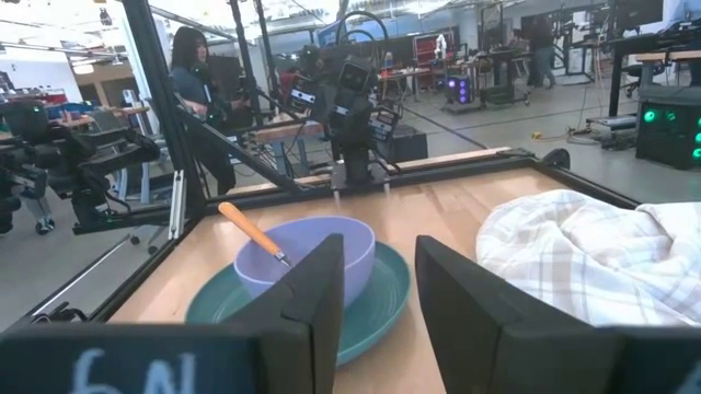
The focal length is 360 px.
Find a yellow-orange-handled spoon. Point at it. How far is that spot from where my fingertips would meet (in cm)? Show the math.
Where the fingertips would meet: pixel (383, 257), depth ≈ 10.9 cm
Yellow-orange-handled spoon: pixel (230, 211), depth ≈ 41.3 cm
Ahead = object depth - fingertip depth = 41.3 - 10.9 = 30.4 cm
Right of the fingertips ≈ -14.8 cm
Down from the fingertips ≈ -0.1 cm
Total distance = √(ahead² + right² + down²) = √(30.4² + (-14.8)² + (-0.1)²) = 33.8 cm
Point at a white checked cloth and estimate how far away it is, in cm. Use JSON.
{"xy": [602, 258], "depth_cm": 33.9}
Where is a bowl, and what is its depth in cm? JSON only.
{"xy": [298, 235], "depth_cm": 44.3}
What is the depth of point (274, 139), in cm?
204.1
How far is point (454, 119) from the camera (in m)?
5.33
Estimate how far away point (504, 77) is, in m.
5.24
